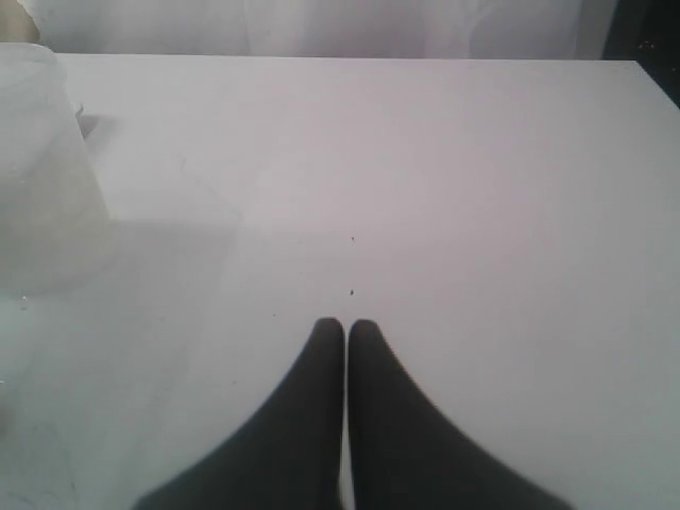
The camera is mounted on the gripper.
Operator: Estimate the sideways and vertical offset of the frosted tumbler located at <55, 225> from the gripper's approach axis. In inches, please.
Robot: To line the gripper up with the frosted tumbler located at <55, 225> in its own frame, it should move 6.7 in left and 1.4 in down.
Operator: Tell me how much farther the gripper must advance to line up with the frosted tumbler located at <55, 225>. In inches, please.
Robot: Roughly 7.9 in ahead of the tips.
